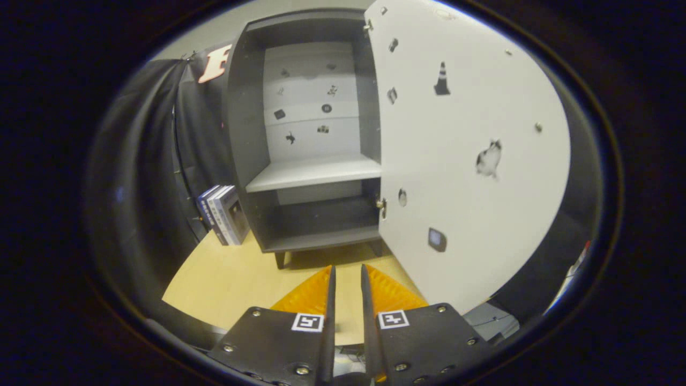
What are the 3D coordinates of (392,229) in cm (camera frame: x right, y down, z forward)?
(10.5, 7.7, 39.2)

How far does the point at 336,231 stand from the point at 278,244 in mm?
174

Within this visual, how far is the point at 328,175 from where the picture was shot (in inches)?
15.91

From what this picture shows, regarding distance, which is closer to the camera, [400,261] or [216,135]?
[400,261]

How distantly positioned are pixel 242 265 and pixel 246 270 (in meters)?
0.034

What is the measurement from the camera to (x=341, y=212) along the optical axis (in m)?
0.615

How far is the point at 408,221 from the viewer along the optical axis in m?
0.311

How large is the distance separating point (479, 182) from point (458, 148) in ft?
0.171

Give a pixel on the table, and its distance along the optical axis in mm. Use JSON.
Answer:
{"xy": [236, 279], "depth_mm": 446}

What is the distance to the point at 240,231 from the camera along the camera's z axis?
2.128ft

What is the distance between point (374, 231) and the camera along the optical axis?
0.498 meters

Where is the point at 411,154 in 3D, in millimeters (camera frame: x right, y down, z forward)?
(107, -86, 266)

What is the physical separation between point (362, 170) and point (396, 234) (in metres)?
0.196

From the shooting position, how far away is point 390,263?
508 millimetres

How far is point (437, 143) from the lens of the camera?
20.0cm

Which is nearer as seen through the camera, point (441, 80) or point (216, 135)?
point (441, 80)

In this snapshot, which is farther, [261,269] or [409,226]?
[261,269]

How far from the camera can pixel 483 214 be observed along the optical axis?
0.474 feet

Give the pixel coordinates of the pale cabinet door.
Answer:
(471,161)
